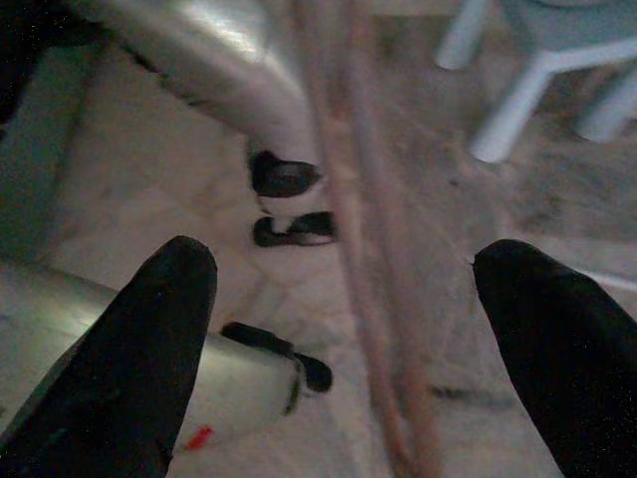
* **range to pixel 271,213 (meters):** 0.50
* **farther object (pixel 597,337 | pixel 452,150):** pixel 452,150
* **pixel 472,61 range from camera (meters):** 0.95
* **pixel 529,223 depth from viewpoint (meters):** 0.82
* **pixel 635,130 camera depth (meters):** 0.89
* **distance camera to pixel 114,184 (meters):** 0.88
